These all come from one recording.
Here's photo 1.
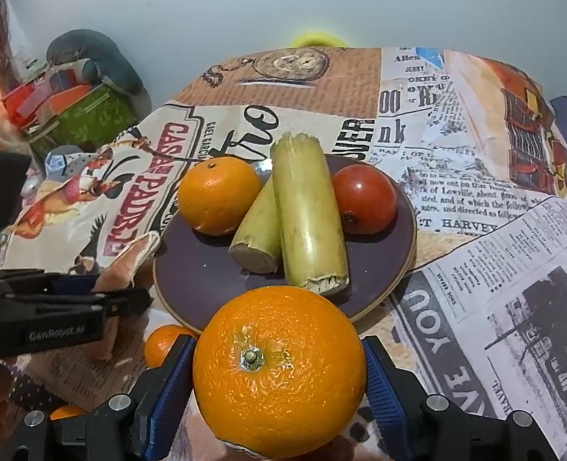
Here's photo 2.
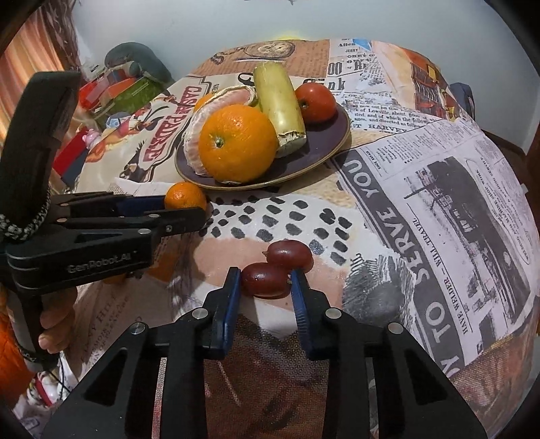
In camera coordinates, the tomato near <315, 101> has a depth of 0.173 meters.
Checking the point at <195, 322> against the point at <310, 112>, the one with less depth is the point at <195, 322>.
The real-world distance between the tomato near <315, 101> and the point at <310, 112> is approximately 0.014 meters.
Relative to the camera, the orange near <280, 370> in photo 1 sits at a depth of 0.084 meters.
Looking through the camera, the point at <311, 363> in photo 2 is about 0.098 meters away.
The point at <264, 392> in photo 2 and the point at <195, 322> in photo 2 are 0.067 meters apart.
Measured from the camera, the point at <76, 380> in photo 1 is 0.170 meters away.
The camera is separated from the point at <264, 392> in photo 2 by 0.090 meters.
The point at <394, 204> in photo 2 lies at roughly 0.144 meters from the camera.
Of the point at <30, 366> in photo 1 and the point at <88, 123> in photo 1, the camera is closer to the point at <30, 366> in photo 1.
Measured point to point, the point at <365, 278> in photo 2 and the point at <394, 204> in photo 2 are 0.069 meters apart.
